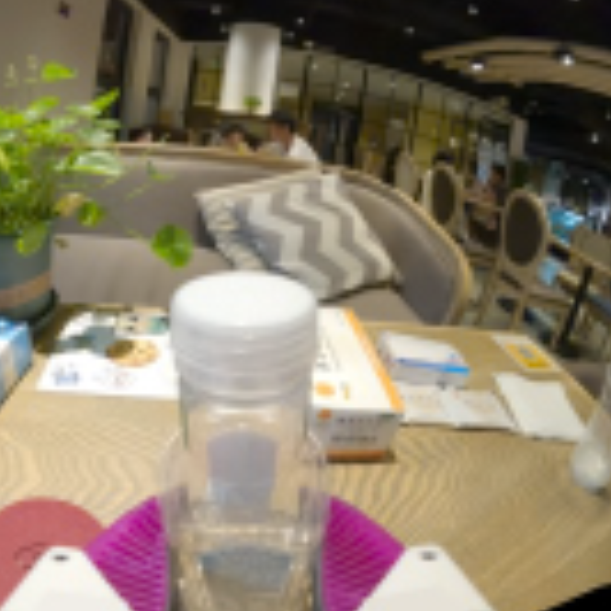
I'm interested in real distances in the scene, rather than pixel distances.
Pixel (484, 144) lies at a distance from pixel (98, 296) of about 23 feet.
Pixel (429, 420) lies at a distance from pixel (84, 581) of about 1 foot.
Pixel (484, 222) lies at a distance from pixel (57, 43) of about 13 feet.
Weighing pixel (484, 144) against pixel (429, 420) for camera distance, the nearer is pixel (429, 420).
